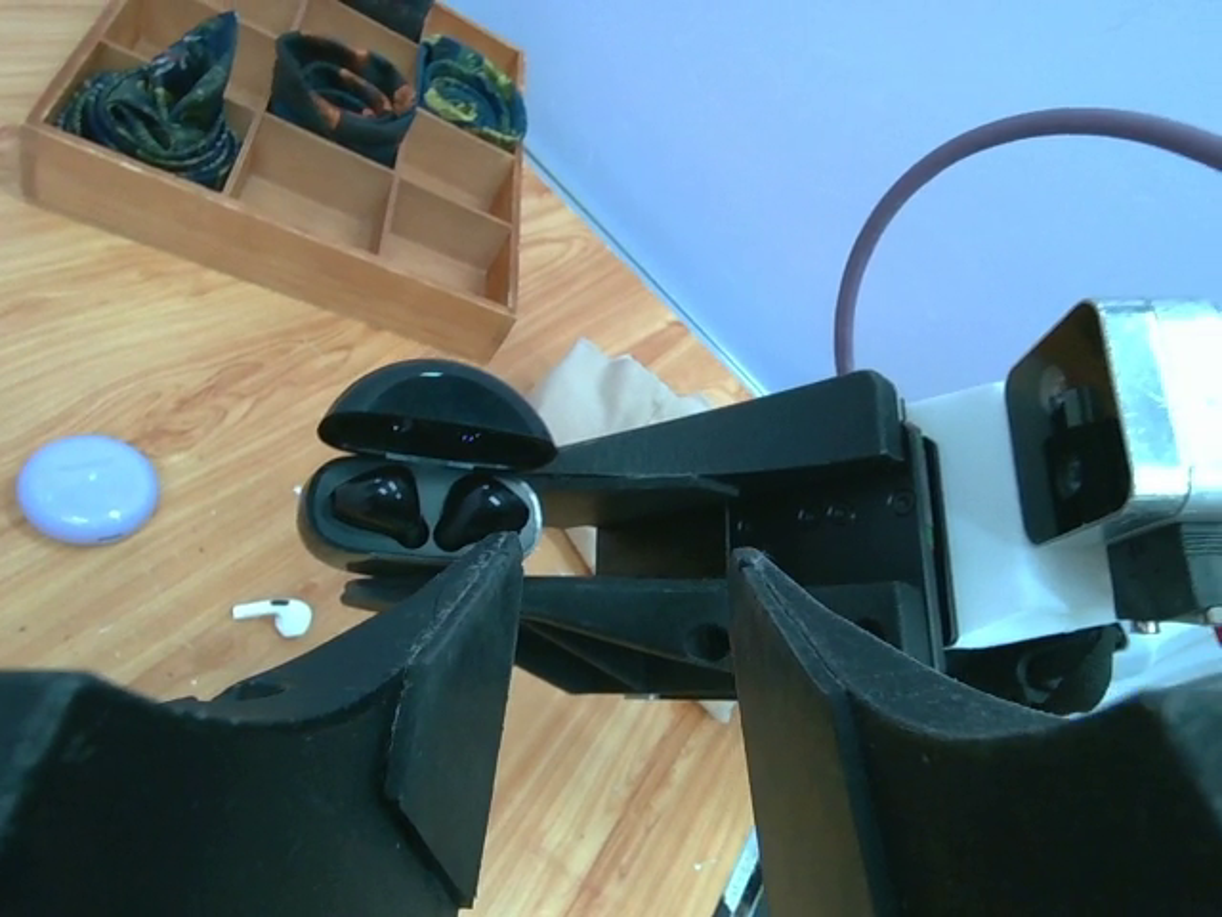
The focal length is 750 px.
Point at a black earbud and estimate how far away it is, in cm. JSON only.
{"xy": [482, 507], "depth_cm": 14.7}
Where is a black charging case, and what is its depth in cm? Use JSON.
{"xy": [434, 419], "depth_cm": 14.0}
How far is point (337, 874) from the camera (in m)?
0.07
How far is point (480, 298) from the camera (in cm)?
45.9
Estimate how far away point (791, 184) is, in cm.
65.0
